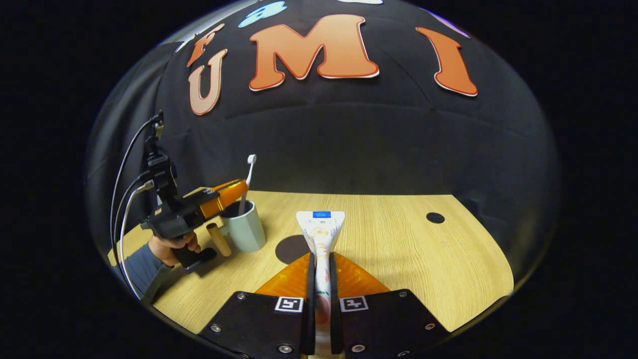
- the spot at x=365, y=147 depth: 392 millimetres
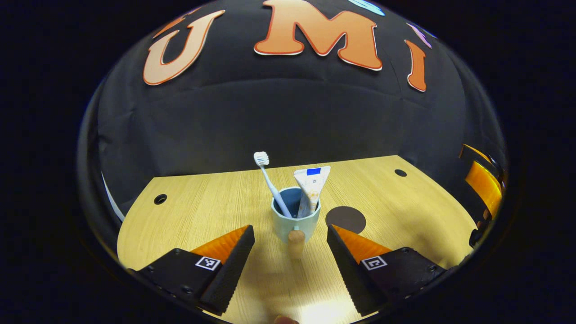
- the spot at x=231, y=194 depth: 407 millimetres
